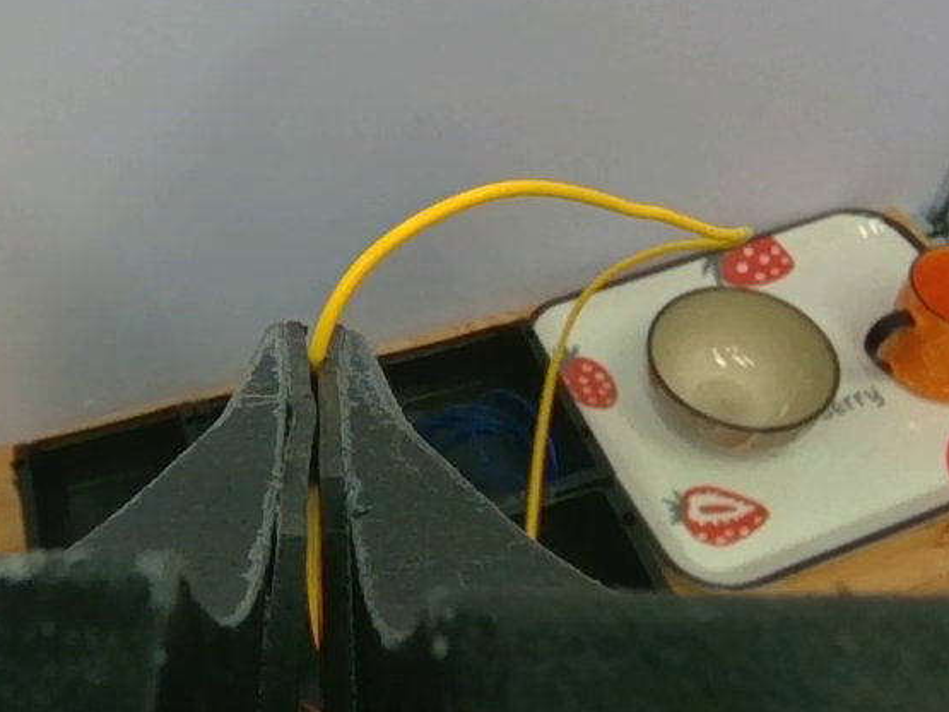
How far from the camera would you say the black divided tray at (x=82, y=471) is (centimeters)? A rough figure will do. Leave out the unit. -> 78
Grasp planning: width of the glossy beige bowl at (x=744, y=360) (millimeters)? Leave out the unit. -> 127
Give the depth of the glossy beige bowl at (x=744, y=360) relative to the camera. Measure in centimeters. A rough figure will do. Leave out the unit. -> 81
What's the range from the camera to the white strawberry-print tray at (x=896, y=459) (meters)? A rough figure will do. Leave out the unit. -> 0.78
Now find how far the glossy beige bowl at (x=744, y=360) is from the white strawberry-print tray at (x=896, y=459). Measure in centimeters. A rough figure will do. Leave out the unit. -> 12
